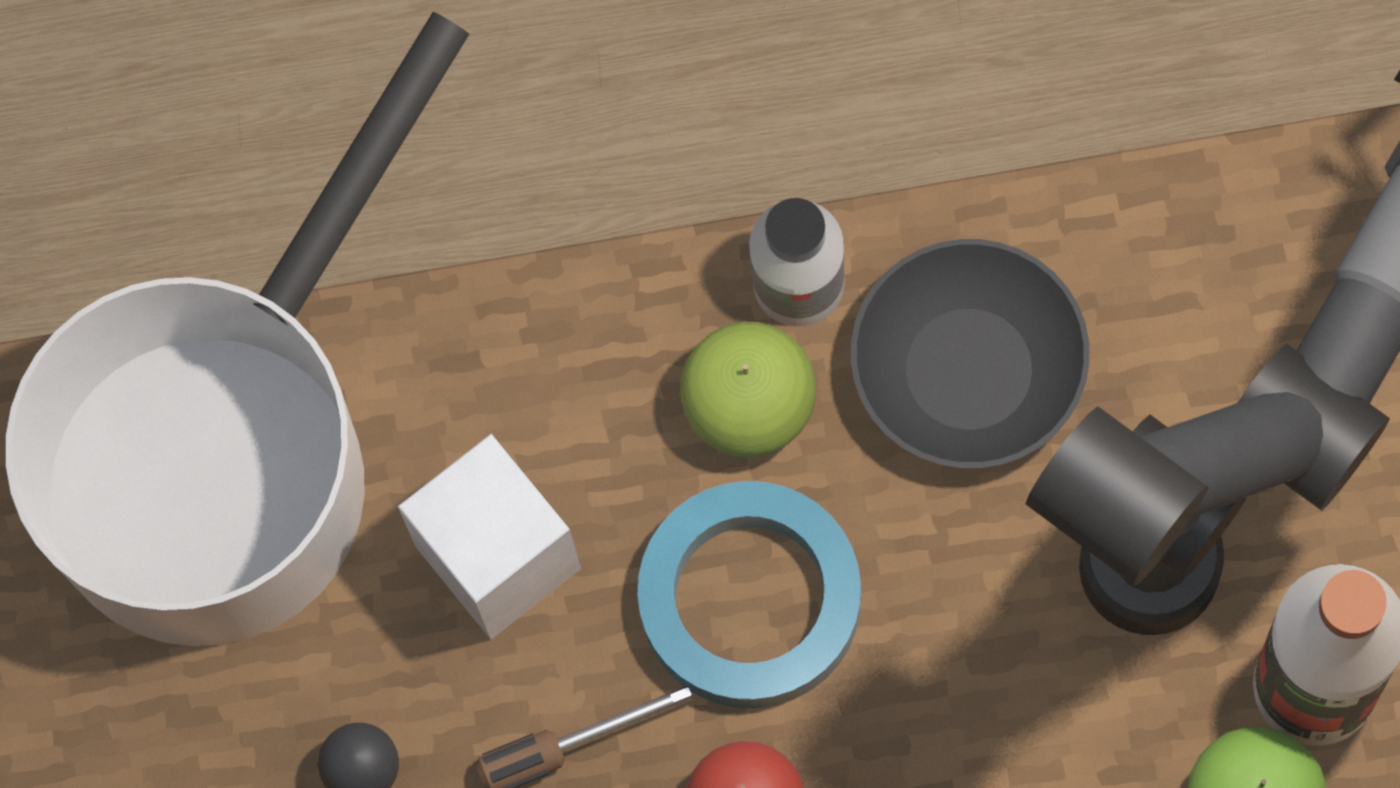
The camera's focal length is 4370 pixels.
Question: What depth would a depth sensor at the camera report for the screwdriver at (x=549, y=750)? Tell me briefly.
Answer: Close to 2.18m.

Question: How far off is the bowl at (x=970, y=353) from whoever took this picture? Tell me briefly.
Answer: Depth: 2.25m.

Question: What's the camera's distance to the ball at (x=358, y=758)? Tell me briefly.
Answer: About 2.17m from the camera.

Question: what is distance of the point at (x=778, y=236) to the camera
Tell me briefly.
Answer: Roughly 2.17m.

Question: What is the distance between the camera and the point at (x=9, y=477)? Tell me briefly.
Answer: It's about 2.16m away.

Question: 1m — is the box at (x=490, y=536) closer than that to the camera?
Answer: No.

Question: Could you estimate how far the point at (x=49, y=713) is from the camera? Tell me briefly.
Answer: It's about 2.22m away.

